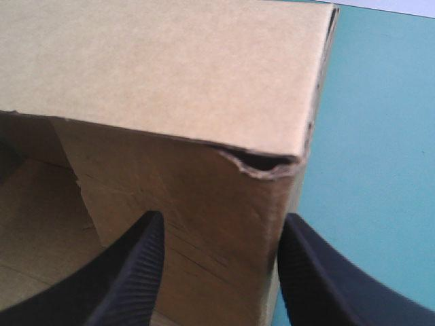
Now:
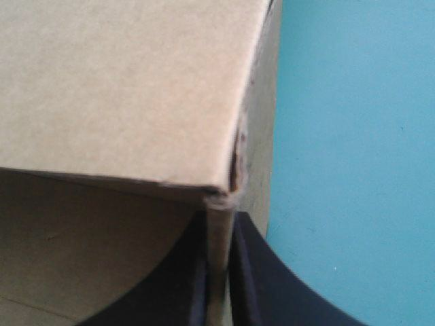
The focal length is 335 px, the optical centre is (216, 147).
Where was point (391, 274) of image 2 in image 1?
[400, 287]
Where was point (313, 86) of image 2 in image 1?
[332, 111]
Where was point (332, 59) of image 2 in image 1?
[351, 88]
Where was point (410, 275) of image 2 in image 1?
[418, 290]
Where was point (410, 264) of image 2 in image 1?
[418, 280]
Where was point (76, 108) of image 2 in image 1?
[169, 89]
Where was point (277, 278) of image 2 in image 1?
on the gripper
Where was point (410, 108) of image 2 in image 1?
[422, 137]
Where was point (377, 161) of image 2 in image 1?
[390, 183]
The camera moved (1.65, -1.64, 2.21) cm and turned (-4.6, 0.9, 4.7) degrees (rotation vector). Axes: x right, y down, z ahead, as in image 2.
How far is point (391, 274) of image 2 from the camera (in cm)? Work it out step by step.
Same point in image 1: (400, 287)
Lens distortion: small
Corrected for the turn = (400, 287) rotated by (4.6, -0.9, -4.7) degrees = (398, 241)
Disparity in y = 241 - 274 = -33 px
Pixels from centre = 241 - 147 = 94 px
Depth = (focal length * move down - pixels from centre * move ahead) / disparity = (335 * (-1.64) - 94 * 2.21) / (-33) = (-549.4 - 207.74) / (-33) = -757.14 / (-33) = 22.9 cm
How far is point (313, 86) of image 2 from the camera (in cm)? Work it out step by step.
Same point in image 1: (332, 111)
Lens distortion: small
Corrected for the turn = (332, 111) rotated by (4.6, -0.9, -4.7) degrees = (323, 74)
Disparity in y = 74 - 86 = -12 px
Pixels from centre = 74 - 147 = -73 px
Depth = (focal length * move down - pixels from centre * move ahead) / disparity = (335 * (-1.64) - (-73) * 2.21) / (-12) = (-549.4 - (-161.33)) / (-12) = -388.07 / (-12) = 32.3 cm
